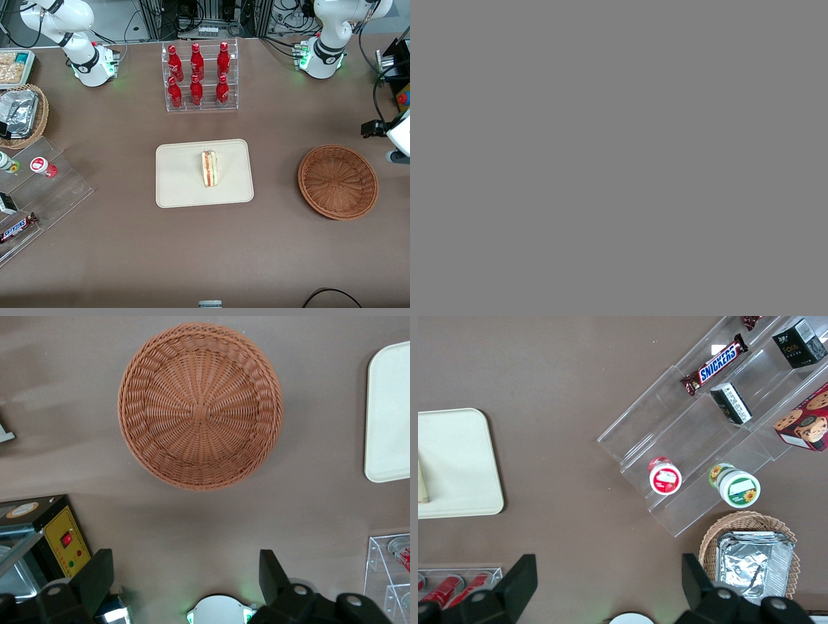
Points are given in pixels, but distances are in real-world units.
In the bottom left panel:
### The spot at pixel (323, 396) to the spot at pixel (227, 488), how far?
I get 26.7 cm.

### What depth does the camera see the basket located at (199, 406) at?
Estimated at 47.4 cm.

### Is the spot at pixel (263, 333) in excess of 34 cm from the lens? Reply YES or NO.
YES.

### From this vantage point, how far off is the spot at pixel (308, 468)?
The spot at pixel (308, 468) sits about 53.1 cm away.

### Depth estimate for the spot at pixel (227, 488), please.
It's 55.8 cm away.

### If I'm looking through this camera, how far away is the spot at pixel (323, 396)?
46.9 cm, roughly.

